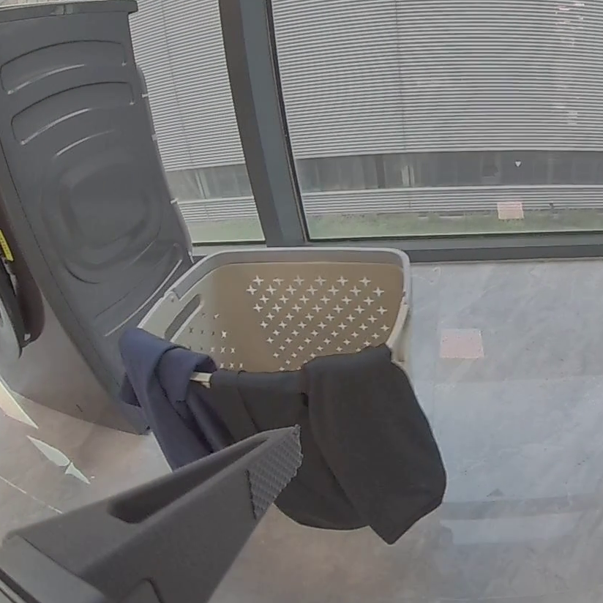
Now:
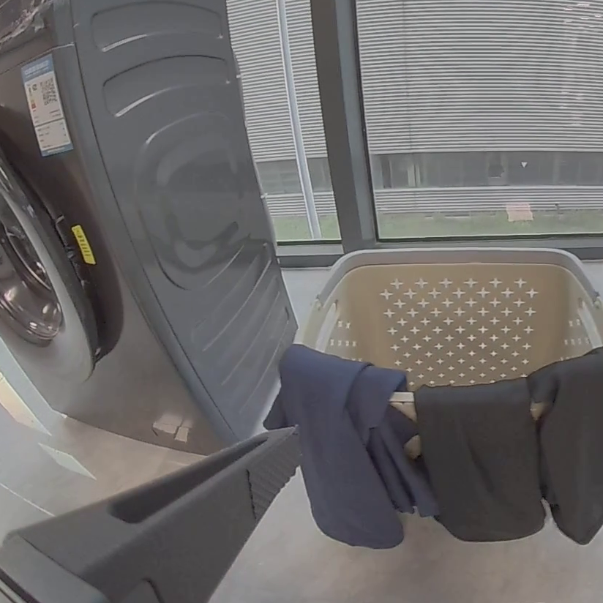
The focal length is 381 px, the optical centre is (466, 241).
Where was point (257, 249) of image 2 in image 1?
[167, 249]
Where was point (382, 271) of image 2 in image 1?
[244, 269]
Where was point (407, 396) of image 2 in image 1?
[206, 377]
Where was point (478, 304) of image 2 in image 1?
[332, 301]
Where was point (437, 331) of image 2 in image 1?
[302, 326]
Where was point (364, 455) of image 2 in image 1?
[181, 426]
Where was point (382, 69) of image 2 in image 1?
[299, 78]
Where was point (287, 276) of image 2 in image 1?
hidden
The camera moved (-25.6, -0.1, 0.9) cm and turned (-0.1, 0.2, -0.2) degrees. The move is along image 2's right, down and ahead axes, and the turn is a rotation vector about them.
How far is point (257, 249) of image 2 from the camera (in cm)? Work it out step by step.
Match in image 1: (167, 249)
Lens distortion: too large to triangulate
Estimated depth ≈ 71.9 cm
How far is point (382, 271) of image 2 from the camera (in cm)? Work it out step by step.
Match in image 1: (244, 269)
Lens distortion: too large to triangulate
Estimated depth ≈ 60.0 cm
